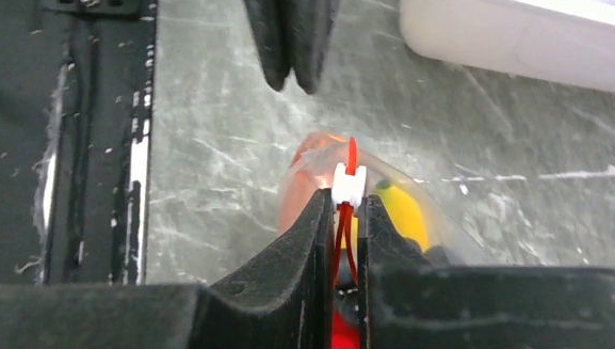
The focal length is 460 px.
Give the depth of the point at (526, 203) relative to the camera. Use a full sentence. The estimated depth of the point at (526, 203) from the camera is 395 mm.
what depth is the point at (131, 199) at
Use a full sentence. The distance between the lens and the point at (131, 199) is 359 mm.
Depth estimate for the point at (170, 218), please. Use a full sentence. The point at (170, 218) sits 360 mm from the camera.
